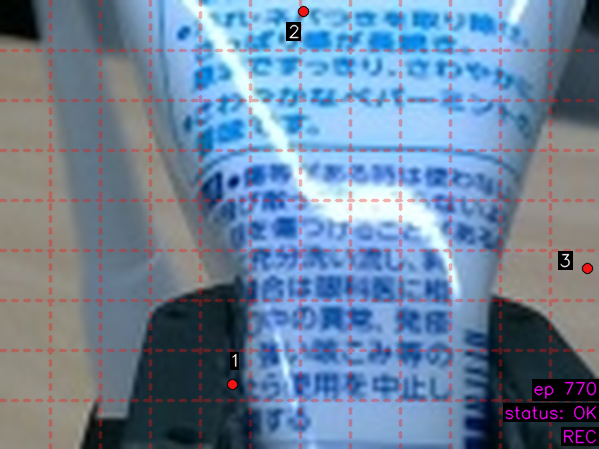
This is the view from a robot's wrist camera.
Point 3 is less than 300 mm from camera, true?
no
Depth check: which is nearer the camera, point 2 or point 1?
point 1
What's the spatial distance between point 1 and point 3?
350 mm
